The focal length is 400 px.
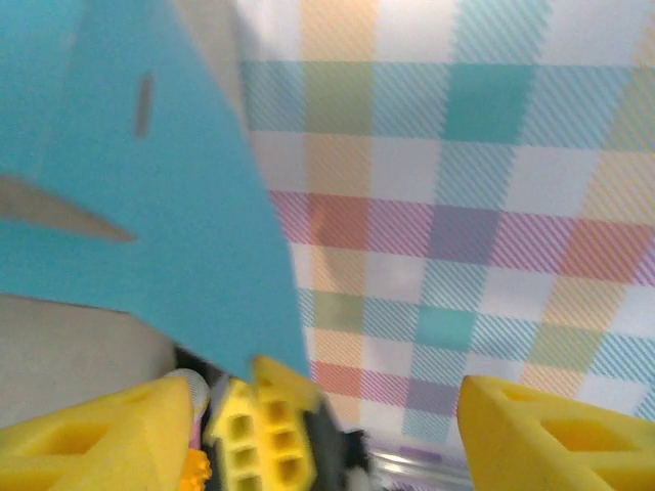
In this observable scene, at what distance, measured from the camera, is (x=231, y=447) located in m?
0.173

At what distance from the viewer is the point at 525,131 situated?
463 millimetres

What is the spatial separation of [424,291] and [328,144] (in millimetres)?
266

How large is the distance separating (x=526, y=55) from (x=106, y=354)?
50.3 centimetres

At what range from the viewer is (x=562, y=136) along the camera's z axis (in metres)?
0.456

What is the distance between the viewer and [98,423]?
7.0 cm

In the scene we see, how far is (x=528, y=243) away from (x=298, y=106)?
354 mm

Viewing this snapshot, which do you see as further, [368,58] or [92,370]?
[368,58]

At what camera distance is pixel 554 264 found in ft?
1.773

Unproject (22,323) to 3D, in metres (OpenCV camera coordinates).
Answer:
(-0.194, 0.050, 0.258)

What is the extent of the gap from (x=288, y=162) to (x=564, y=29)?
0.347 meters

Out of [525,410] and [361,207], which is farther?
[361,207]

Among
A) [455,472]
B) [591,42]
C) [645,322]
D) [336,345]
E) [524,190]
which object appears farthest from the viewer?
[455,472]

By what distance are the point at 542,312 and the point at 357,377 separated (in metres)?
0.349

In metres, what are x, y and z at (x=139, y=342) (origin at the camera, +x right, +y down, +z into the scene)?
(-0.171, 0.090, 0.375)

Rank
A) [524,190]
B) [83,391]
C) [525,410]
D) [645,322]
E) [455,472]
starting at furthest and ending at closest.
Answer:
[455,472], [645,322], [524,190], [83,391], [525,410]

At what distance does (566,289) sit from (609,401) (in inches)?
9.50

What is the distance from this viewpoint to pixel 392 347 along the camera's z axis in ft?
2.294

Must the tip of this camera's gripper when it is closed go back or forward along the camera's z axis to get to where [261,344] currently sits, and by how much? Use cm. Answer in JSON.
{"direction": "forward", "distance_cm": 12.3}

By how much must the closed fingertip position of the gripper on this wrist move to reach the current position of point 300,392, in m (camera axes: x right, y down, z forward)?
(-0.010, 0.030, 0.087)

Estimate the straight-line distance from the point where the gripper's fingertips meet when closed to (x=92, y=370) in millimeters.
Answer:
302

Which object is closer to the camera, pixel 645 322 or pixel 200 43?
pixel 200 43

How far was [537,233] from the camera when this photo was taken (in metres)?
0.524

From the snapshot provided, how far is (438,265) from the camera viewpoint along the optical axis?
0.588 meters

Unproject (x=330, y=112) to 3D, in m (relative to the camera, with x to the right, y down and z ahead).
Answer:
(0.011, -0.171, 0.508)

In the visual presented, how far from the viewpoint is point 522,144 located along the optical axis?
471mm

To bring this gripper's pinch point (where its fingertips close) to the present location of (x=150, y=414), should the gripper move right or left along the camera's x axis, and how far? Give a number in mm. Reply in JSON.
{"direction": "left", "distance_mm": 32}
